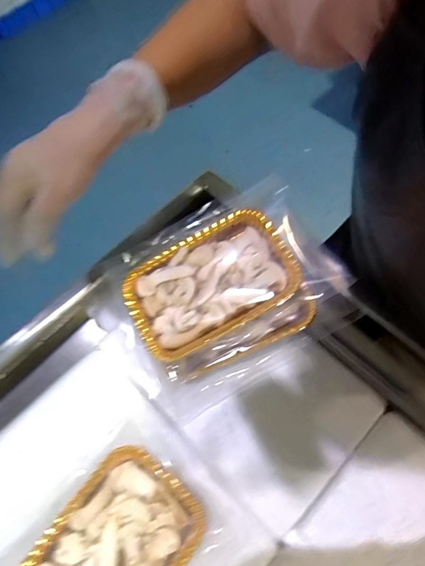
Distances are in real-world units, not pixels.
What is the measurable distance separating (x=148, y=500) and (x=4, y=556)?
0.155 meters

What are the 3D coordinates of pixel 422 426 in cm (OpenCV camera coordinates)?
(22.5, 15.4, 39.5)

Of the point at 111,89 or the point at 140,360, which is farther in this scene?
the point at 140,360

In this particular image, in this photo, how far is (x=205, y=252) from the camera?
1.442ft

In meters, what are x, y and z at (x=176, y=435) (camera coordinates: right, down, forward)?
(-0.040, 0.170, 0.411)

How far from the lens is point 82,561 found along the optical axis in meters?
0.354

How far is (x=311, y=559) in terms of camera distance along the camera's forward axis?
36.1cm

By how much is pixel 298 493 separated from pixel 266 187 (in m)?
0.346

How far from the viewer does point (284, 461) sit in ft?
1.297

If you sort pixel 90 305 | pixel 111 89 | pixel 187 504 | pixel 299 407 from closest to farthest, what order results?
pixel 111 89 < pixel 187 504 < pixel 299 407 < pixel 90 305

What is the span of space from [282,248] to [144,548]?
341 millimetres

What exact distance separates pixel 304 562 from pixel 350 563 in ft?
0.145

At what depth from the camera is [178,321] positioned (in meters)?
0.421

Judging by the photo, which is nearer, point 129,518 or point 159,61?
point 159,61

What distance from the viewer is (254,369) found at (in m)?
0.429

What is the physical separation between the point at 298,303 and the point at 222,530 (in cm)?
24.5

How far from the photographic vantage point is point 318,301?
408 millimetres

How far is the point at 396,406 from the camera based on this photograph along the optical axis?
1.334ft

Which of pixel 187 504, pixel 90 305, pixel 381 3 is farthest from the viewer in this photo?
pixel 90 305

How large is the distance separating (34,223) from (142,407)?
23.3 centimetres

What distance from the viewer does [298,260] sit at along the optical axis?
417 millimetres

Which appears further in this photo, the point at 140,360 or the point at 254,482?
the point at 140,360

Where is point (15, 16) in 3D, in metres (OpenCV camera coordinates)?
(-1.162, -1.579, 2.175)
